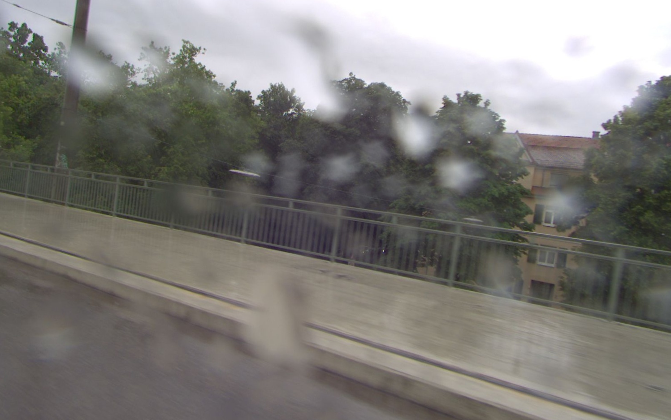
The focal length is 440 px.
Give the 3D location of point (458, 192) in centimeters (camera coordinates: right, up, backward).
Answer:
(887, 123, -3293)

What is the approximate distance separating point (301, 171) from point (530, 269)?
21.2 metres

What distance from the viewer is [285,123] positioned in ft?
177

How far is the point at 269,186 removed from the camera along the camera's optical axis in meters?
48.5

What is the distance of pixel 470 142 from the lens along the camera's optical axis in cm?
3183

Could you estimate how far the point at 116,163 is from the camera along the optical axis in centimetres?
2589

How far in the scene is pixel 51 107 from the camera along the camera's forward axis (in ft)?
85.6

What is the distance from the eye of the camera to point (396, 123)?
40733mm

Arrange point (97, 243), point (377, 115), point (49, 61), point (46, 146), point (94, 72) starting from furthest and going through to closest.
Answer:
point (377, 115), point (94, 72), point (49, 61), point (46, 146), point (97, 243)

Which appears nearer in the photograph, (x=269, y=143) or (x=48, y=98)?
(x=48, y=98)

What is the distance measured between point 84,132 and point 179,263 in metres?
19.1

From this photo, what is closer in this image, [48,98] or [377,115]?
[48,98]

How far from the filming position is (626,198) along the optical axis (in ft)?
86.0

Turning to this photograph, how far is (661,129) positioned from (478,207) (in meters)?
10.4

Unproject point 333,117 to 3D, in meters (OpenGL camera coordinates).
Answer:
(-0.24, 7.53, -37.42)

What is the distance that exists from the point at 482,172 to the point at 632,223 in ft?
26.8

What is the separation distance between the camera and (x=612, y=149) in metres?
28.0

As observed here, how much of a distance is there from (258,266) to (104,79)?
2652 centimetres

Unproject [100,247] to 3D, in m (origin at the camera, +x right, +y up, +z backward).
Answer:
(-4.19, -0.65, -7.58)

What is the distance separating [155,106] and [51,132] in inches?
228

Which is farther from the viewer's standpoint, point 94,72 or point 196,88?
point 196,88

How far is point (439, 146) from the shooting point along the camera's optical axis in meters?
29.1

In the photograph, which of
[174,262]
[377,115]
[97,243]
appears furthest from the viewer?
[377,115]
